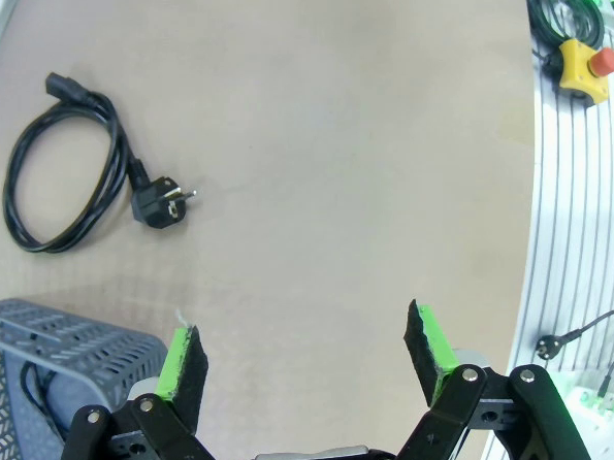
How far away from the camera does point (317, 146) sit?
0.977 feet

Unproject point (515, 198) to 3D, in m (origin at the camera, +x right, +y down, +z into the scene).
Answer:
(0.185, -0.028, 0.298)

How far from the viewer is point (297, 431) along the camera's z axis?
29.6cm

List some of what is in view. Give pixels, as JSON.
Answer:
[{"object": "dark cord", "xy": [35, 393]}]

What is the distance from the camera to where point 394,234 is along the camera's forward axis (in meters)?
0.30

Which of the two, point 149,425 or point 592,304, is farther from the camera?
point 592,304

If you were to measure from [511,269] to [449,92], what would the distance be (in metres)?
0.17

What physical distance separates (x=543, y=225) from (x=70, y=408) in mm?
612

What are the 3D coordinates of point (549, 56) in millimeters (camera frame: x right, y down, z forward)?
(354, -255, 424)

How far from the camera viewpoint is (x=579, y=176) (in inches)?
17.40

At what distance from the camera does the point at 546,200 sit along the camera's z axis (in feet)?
1.45

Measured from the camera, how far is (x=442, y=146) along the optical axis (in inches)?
11.73

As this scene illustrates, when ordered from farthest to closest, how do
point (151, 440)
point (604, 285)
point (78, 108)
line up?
point (604, 285), point (78, 108), point (151, 440)

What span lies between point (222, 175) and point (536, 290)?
0.43 m

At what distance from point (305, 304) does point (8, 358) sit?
334mm

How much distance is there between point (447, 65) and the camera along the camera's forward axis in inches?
11.76

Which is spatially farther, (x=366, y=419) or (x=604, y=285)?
(x=604, y=285)

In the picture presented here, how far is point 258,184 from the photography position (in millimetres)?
298
